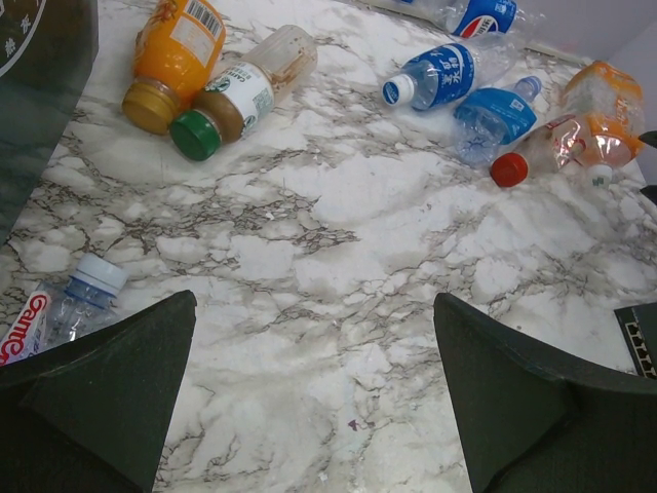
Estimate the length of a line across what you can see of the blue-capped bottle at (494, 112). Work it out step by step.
Real size ≈ 8.2 cm
Edges: (476, 91), (517, 139)
Size in the image = √((517 − 476)² + (139 − 91)²) = 63 px
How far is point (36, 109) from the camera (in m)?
0.251
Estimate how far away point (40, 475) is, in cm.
7.2
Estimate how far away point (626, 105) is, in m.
0.580
